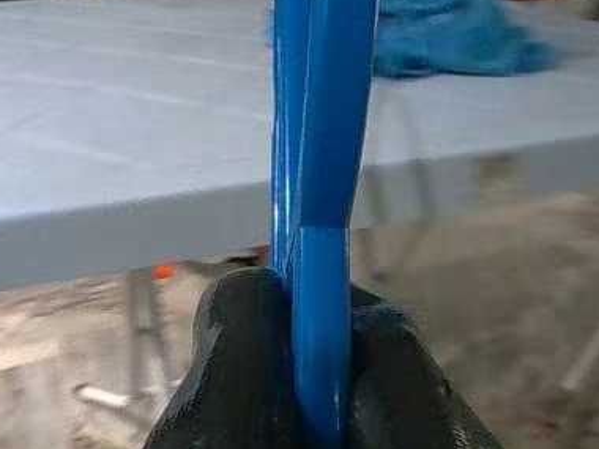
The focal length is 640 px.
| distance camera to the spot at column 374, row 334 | 7.6 cm |
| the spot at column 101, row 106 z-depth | 45.6 cm |
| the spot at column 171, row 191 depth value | 32.1 cm |
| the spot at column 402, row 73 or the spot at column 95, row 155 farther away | The spot at column 402, row 73 |
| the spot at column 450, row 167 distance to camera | 37.2 cm |
